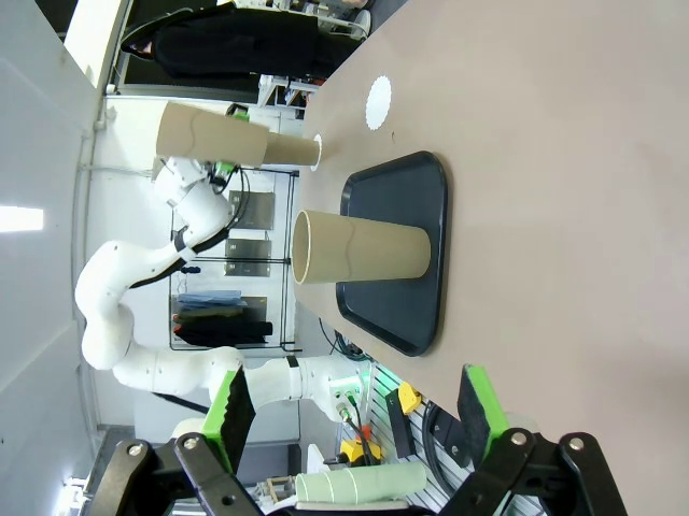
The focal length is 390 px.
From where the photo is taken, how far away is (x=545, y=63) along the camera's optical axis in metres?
0.295

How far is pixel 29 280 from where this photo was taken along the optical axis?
2415 mm

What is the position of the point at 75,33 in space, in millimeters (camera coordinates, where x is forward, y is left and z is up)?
(2948, 2951, 2542)

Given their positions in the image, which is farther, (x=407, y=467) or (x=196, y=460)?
(x=407, y=467)

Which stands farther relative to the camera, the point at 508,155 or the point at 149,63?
the point at 149,63

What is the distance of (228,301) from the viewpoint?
3995 mm

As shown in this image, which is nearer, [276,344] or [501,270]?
[501,270]

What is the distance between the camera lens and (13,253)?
2.125 m

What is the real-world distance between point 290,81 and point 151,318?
283.9cm

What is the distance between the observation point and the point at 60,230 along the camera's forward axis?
9.950 feet

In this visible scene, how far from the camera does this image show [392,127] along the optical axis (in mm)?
583

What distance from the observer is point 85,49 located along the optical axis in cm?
303.2

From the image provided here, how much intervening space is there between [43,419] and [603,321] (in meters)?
3.937

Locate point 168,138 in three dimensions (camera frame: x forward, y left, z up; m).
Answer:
(0.481, 0.246, 0.178)

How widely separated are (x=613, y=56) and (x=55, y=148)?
12.497 feet

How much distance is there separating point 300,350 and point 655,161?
4177 mm

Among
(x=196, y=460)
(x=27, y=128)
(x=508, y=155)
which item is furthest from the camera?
(x=27, y=128)

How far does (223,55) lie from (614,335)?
238.6 centimetres

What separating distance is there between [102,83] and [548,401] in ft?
15.595

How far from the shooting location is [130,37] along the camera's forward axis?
74.26 inches

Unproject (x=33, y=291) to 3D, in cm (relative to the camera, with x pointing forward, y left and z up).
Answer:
(249.5, 259.4, -20.6)

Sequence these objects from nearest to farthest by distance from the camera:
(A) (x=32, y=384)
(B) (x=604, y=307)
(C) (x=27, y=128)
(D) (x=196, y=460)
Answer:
(D) (x=196, y=460), (B) (x=604, y=307), (C) (x=27, y=128), (A) (x=32, y=384)

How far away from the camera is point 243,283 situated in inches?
160.39
